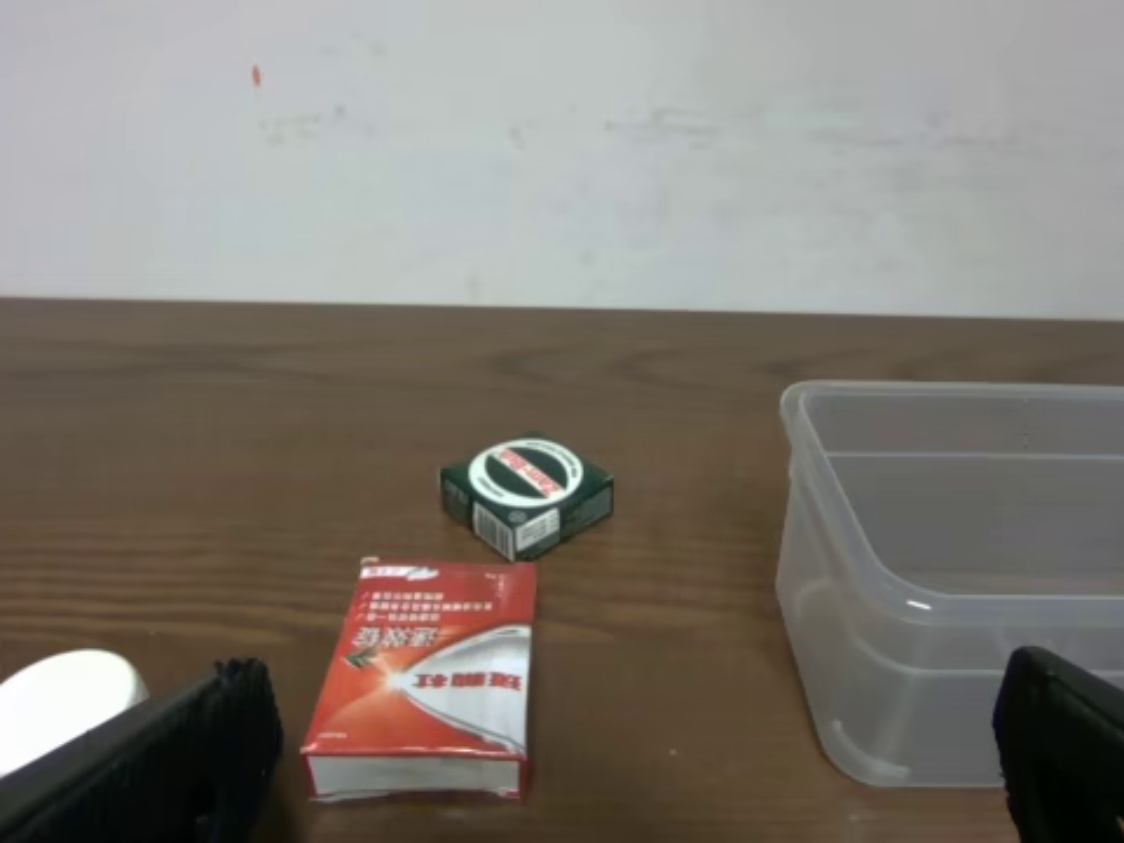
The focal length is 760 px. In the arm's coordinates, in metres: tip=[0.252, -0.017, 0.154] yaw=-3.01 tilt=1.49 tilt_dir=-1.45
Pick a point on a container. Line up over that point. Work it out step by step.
Container: at (1111, 525)
Going straight down, the gripper lands: below the image
Offset right in the image ≈ 0.236 m
Offset up in the image ≈ 0.209 m
Image right, in the arm's axes = (cos(yaw), sin(yaw)) = (cos(-3.01), sin(-3.01)) = (-0.991, -0.131)
Image up, in the arm's axes = (-sin(yaw), cos(yaw)) = (0.131, -0.991)
Move = offset right × image right + offset up × image up = 0.236 × (-0.991, -0.131) + 0.209 × (0.131, -0.991) = (-0.206, -0.238) m
Goal = tip + move = (0.252, -0.017) + (-0.206, -0.238) = (0.046, -0.255) m
Distance to move = √((-0.206)² + (-0.238)²) = 0.315 m
Lined up already (within 0.02 m)? 0.315 ≥ 0.02, so no
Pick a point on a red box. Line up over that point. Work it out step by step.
Red box: at (422, 703)
Going straight down, the gripper lands: below the image
Offset right in the image ≈ -0.056 m
Offset up in the image ≈ 0.105 m
Image right, in the arm's axes = (cos(yaw), sin(yaw)) = (cos(-3.01), sin(-3.01)) = (-0.991, -0.131)
Image up, in the arm's axes = (-sin(yaw), cos(yaw)) = (0.131, -0.991)
Move = offset right × image right + offset up × image up = -0.056 × (-0.991, -0.131) + 0.105 × (0.131, -0.991) = (0.069, -0.097) m
Goal = tip + move = (0.252, -0.017) + (0.069, -0.097) = (0.321, -0.114) m
Distance to move = √(0.069² + (-0.097)²) = 0.119 m
Lined up already (within 0.02 m)? 0.119 ≥ 0.02, so no
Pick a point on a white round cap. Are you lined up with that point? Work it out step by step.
White round cap: at (80, 687)
Going straight down, the gripper lands: below the image
Offset right in the image ≈ -0.113 m
Offset up in the image ≈ 0.047 m
Image right, in the arm's axes = (cos(yaw), sin(yaw)) = (cos(-3.01), sin(-3.01)) = (-0.991, -0.131)
Image up, in the arm's axes = (-sin(yaw), cos(yaw)) = (0.131, -0.991)
Move = offset right × image right + offset up × image up = -0.113 × (-0.991, -0.131) + 0.047 × (0.131, -0.991) = (0.118, -0.032) m
Goal = tip + move = (0.252, -0.017) + (0.118, -0.032) = (0.370, -0.049) m
Distance to move = √(0.118² + (-0.032)²) = 0.122 m
Lined up (within 0.02 m)? 0.122 ≥ 0.02, so no
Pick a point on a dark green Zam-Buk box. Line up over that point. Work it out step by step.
Dark green Zam-Buk box: at (528, 492)
Going straight down, the gripper lands: below the image
Offset right in the image ≈ -0.033 m
Offset up in the image ≈ 0.229 m
Image right, in the arm's axes = (cos(yaw), sin(yaw)) = (cos(-3.01), sin(-3.01)) = (-0.991, -0.131)
Image up, in the arm's axes = (-sin(yaw), cos(yaw)) = (0.131, -0.991)
Move = offset right × image right + offset up × image up = -0.033 × (-0.991, -0.131) + 0.229 × (0.131, -0.991) = (0.063, -0.223) m
Goal = tip + move = (0.252, -0.017) + (0.063, -0.223) = (0.315, -0.240) m
Distance to move = √(0.063² + (-0.223)²) = 0.232 m
Lined up already (within 0.02 m)? 0.232 ≥ 0.02, so no
